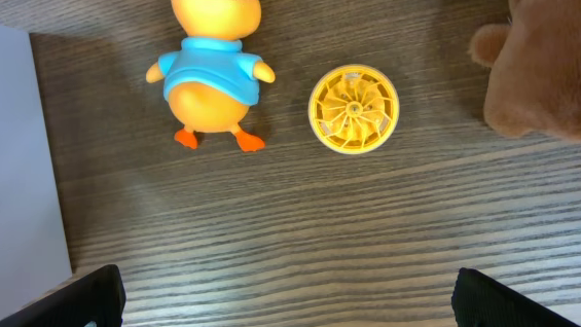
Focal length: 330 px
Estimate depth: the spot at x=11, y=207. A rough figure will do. Depth: 22cm.
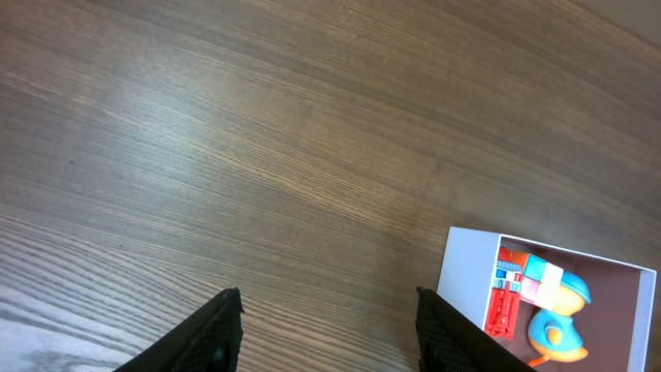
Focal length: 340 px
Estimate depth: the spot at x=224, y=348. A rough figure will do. Depth: 8cm.
